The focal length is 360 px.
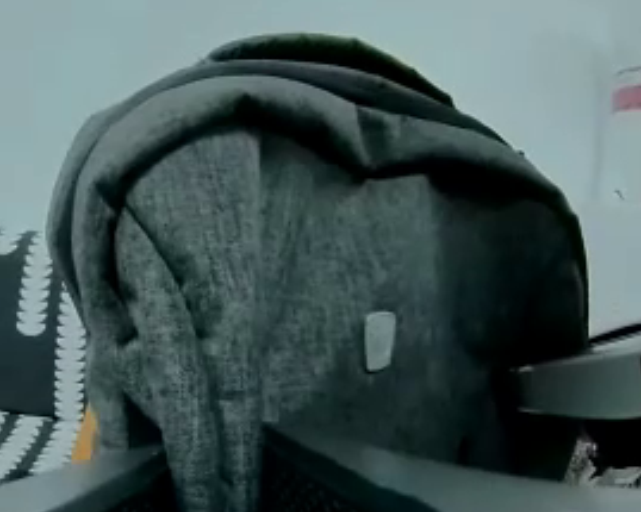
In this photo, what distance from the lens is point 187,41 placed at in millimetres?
502

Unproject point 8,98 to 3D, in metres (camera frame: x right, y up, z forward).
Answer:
(-0.492, 0.262, 0.409)

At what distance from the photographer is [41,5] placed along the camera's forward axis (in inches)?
15.44

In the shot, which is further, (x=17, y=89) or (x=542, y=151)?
(x=542, y=151)

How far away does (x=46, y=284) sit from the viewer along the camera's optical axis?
1.424 feet

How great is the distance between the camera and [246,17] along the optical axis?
20.75 inches

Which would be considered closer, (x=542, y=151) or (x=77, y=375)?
(x=77, y=375)

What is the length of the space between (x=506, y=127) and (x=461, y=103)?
0.142m

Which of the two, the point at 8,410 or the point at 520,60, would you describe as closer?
the point at 8,410

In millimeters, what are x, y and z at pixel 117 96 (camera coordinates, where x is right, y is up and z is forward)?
(-315, 262, 483)

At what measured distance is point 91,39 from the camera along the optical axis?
0.442 metres

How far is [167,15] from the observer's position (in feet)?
1.572

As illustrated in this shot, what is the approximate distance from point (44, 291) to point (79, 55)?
0.389 m

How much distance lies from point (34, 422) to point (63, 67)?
1.904ft

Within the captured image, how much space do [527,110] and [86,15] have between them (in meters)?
0.917

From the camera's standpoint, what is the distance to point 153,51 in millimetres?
486

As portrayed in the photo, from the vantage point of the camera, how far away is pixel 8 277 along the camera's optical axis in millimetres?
413

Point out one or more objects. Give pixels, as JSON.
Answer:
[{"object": "backpack", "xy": [368, 275]}]
